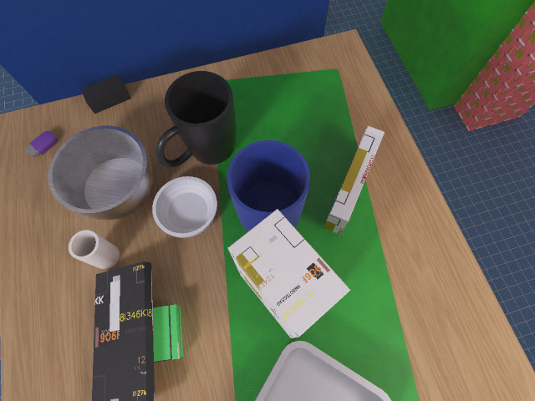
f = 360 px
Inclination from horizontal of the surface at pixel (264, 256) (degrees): 0°
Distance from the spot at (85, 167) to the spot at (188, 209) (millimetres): 154 mm
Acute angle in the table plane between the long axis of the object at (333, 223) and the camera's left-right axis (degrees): 65°
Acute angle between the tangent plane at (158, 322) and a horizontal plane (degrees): 0°
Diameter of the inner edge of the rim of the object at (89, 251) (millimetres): 28 mm
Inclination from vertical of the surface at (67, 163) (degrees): 7°
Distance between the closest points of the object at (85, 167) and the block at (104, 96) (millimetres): 79 mm
